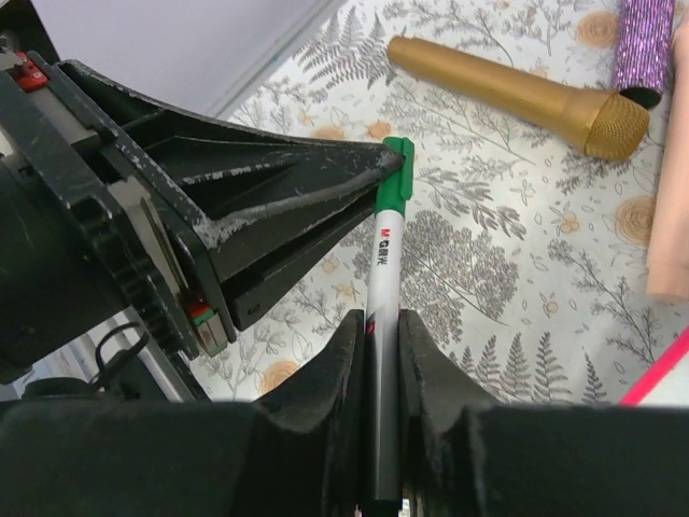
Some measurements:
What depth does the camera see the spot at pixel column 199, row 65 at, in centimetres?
The camera is 54.9 centimetres from the spot at pixel column 199, row 65.
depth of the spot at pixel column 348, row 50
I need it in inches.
18.8 inches or so.
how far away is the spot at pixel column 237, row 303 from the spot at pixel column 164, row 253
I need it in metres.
roughly 0.036 metres
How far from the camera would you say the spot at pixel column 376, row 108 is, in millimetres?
It's about 440 millimetres away.
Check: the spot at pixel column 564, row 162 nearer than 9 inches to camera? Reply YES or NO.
NO.
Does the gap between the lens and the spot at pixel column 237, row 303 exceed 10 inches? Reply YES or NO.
NO.
